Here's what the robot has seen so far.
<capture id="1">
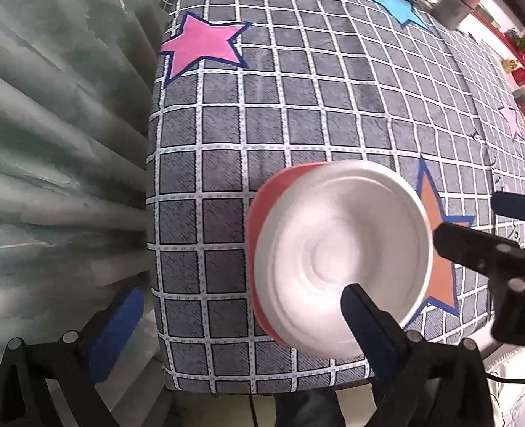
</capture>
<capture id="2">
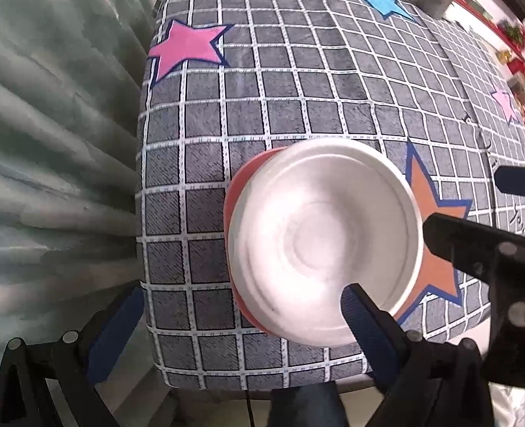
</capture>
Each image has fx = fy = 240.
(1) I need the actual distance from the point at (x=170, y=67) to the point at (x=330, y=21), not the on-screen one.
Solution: approx 8.8 in
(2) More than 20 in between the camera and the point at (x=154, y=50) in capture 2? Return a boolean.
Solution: false
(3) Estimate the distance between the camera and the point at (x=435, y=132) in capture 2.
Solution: That's 8.7 in.
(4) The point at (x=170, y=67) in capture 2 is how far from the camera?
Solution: Maybe 8.3 in.
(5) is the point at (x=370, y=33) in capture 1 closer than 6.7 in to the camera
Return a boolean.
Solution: false
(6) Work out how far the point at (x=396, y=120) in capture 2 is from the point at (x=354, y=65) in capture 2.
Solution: I get 3.2 in.
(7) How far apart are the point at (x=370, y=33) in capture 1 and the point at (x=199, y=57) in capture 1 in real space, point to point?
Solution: It comes to 9.3 in.
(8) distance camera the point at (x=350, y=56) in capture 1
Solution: Estimated at 8.6 in.
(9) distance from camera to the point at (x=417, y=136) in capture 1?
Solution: About 8.6 in from the camera.
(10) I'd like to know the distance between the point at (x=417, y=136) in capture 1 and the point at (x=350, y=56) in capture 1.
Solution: I get 4.8 in.
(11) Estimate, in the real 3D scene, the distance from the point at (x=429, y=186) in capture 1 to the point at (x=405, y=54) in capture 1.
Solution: About 7.6 in, straight-line.
